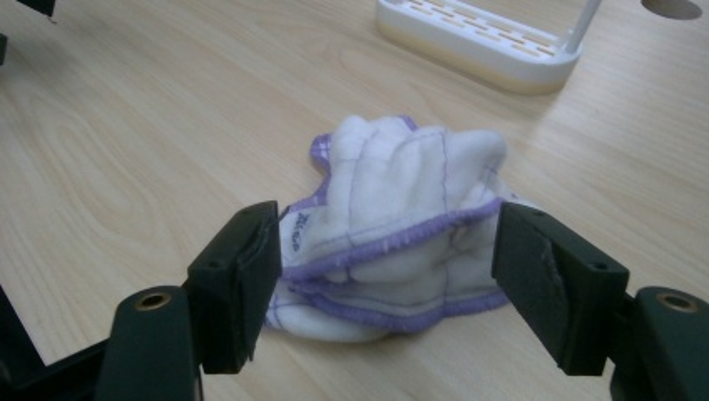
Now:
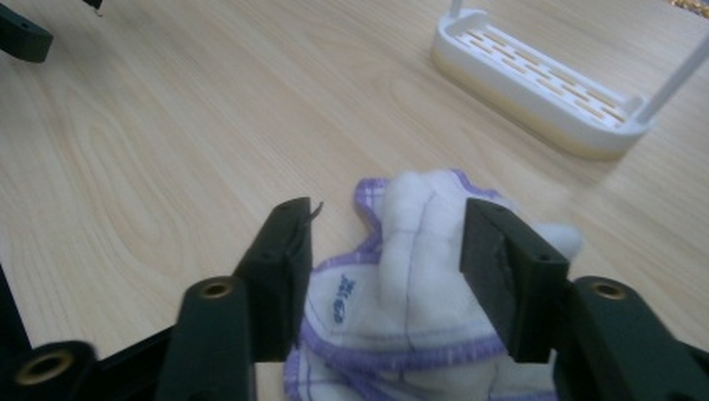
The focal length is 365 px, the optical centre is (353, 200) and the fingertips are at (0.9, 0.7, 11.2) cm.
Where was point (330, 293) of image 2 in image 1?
[289, 230]
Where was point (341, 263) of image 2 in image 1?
[301, 207]
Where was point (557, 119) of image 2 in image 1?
[495, 61]
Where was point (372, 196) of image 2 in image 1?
[326, 149]
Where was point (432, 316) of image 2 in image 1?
[370, 218]
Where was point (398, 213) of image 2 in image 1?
[342, 147]
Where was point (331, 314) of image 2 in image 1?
[291, 245]
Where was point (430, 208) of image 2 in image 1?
[372, 140]
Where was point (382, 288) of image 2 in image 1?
[329, 209]
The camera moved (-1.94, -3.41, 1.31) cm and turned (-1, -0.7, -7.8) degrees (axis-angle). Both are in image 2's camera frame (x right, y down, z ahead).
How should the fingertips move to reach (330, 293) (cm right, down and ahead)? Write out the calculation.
In image 1: (289, 230)
Lens distortion: small
Without the rotation = (289, 230) rotated by (1, 0.7, 7.8) degrees = (291, 215)
Shift in y = 215 - 293 = -78 px
Pixels from centre = 215 - 200 = 15 px
Depth = (focal length × move down - pixels from centre × move ahead) / shift = (365 × (-3.41) - 15 × 1.31) / (-78) = (-1244.65 - 19.65) / (-78) = -1264.3 / (-78) = 16.2 cm
Right of the camera = (x - centre x) × depth / focal length = (330 - 353) × 16.2 / 365 = -1.0 cm
Down from the camera = (y - centre y) × depth / focal length = (293 - 200) × 16.2 / 365 = 4.1 cm
Offset = (right, down, depth) - fingertips = (-1.0, 4.1, 16.2) - (0.9, 0.7, 11.2) = (-1.9, 3.4, 5.0) cm
Would closing now pinch that exact spot? no
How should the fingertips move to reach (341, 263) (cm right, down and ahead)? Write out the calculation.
In image 1: (301, 207)
Lens distortion: small
Without the rotation = (301, 207) rotated by (1, 0.7, 7.8) degrees = (305, 194)
Shift in y = 194 - 263 = -69 px
Pixels from centre = 194 - 200 = -6 px
Depth = (focal length × move down - pixels from centre × move ahead) / shift = (365 × (-3.41) - (-6) × 1.31) / (-69) = (-1244.65 - (-7.86)) / (-69) = -1236.79 / (-69) = 17.9 cm
Right of the camera = (x - centre x) × depth / focal length = (341 - 353) × 17.9 / 365 = -0.6 cm
Down from the camera = (y - centre y) × depth / focal length = (263 - 200) × 17.9 / 365 = 3.1 cm
Offset = (right, down, depth) - fingertips = (-0.6, 3.1, 17.9) - (0.9, 0.7, 11.2) = (-1.5, 2.4, 6.7) cm
Would closing now pinch that exact spot? no
